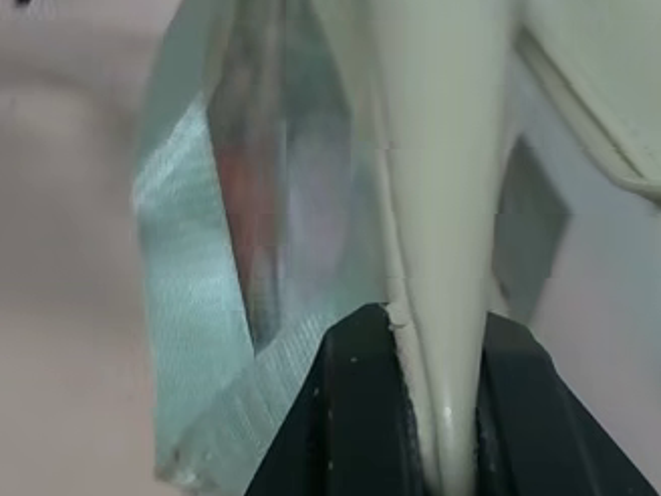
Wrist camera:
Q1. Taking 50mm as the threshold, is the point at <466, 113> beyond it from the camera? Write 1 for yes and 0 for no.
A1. 1

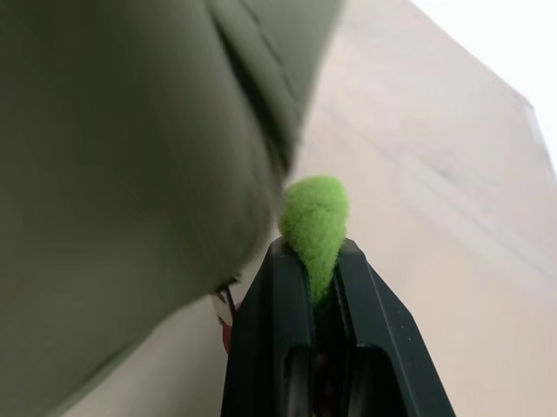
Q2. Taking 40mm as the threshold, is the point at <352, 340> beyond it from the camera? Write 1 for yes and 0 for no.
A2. 1

